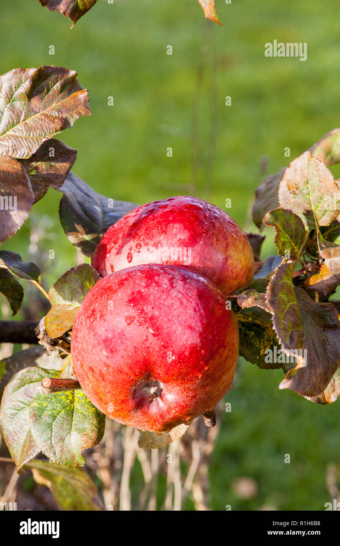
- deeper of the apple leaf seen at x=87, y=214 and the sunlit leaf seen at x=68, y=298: the apple leaf
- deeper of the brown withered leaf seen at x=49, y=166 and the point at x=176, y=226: the brown withered leaf seen at x=49, y=166
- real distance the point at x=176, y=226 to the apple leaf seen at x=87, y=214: 9.8 centimetres
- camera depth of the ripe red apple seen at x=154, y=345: 32.3 centimetres
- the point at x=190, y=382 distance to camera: 32.8 centimetres
